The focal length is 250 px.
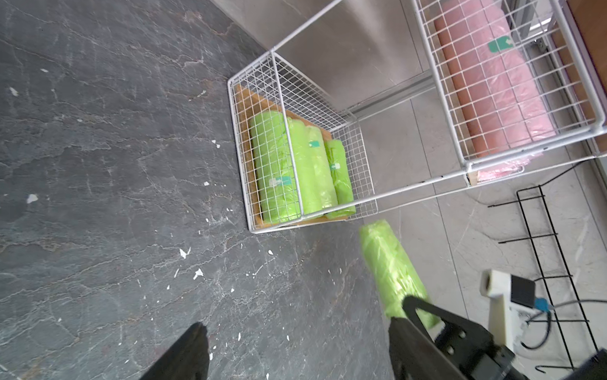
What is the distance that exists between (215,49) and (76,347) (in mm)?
336

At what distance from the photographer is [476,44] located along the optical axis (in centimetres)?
20.8

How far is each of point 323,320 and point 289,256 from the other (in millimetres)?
121

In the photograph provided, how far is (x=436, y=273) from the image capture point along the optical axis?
0.63 meters

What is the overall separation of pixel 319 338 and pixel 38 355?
1.057ft

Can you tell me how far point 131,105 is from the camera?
0.23 meters

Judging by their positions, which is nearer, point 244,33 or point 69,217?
point 69,217

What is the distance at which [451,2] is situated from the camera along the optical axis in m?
0.22

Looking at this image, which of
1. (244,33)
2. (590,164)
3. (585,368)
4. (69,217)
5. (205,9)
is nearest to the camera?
(69,217)

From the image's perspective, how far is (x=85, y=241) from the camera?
180 mm

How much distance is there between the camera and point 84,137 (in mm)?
197

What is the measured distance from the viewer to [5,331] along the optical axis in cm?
14.0

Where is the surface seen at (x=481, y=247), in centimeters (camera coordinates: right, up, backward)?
(40.7, -12.4, -58.5)

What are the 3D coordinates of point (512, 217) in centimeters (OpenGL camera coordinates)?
(45.7, -5.7, -56.2)

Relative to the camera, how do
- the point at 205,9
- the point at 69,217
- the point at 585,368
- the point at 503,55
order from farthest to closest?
the point at 205,9 → the point at 585,368 → the point at 503,55 → the point at 69,217

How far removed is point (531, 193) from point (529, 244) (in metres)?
0.10

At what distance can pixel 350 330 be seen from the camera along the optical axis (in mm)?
473

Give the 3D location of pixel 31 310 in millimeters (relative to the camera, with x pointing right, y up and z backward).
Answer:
(-165, -69, -151)

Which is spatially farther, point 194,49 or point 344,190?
point 344,190

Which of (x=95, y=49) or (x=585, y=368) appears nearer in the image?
(x=95, y=49)

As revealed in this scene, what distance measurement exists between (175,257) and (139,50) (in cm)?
19.7

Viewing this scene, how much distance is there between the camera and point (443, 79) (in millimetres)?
214
